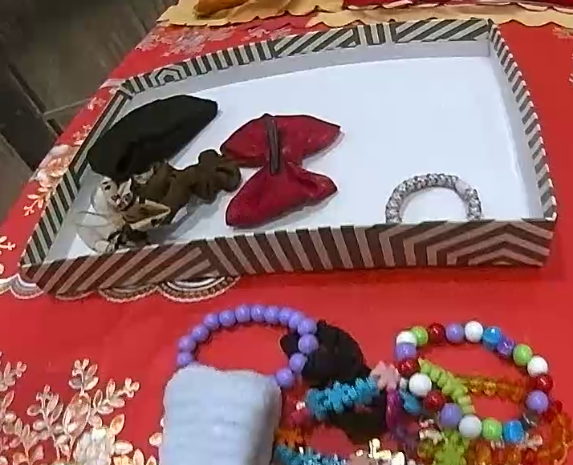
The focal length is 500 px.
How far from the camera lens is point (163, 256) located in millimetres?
272

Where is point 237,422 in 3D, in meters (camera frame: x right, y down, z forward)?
(-0.020, 0.075, 0.186)

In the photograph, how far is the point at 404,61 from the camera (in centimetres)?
39.1

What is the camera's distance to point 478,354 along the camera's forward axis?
0.213 meters

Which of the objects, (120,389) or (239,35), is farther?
(239,35)

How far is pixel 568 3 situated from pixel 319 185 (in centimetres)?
37.1

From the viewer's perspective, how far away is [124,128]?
0.365m

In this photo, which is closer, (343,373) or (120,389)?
(343,373)

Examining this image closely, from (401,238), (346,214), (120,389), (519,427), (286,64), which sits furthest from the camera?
(286,64)

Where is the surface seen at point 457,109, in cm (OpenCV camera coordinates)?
(11.7, -9.3, 33.2)

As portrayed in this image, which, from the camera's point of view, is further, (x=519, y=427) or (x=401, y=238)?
(x=401, y=238)

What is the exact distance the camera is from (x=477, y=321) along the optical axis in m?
0.217

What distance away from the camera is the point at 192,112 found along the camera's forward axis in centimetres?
38.7

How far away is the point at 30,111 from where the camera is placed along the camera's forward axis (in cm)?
117.7

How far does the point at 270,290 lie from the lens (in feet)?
0.889

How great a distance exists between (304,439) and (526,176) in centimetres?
19.5

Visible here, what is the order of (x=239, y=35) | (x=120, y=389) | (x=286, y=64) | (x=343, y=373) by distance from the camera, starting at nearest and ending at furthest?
(x=343, y=373) < (x=120, y=389) < (x=286, y=64) < (x=239, y=35)

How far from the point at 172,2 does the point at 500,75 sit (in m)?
0.734

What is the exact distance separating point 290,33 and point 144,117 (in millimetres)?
203

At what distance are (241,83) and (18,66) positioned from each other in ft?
3.049

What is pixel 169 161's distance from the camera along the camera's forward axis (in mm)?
386

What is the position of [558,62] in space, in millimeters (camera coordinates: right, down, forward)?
(222, -160, 361)

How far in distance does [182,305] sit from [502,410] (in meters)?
0.185
